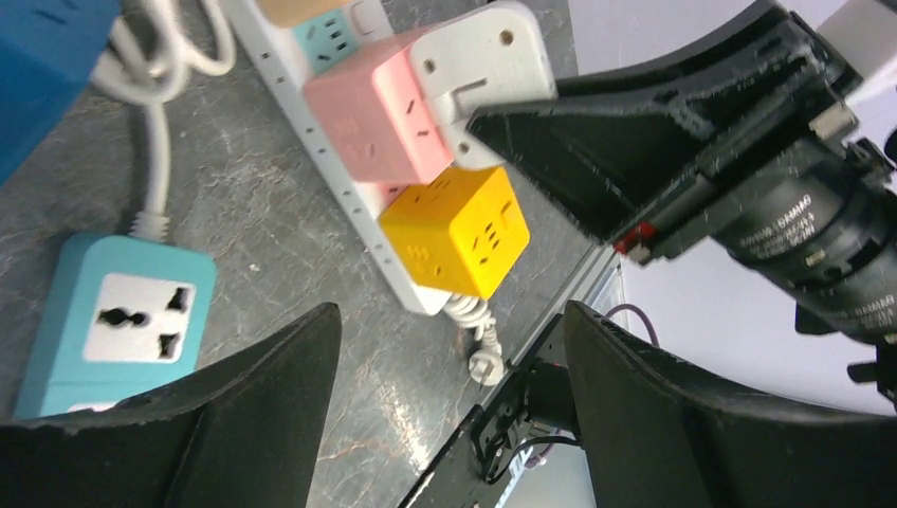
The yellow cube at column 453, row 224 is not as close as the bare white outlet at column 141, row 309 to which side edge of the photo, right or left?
left

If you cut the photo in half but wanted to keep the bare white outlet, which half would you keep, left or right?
left

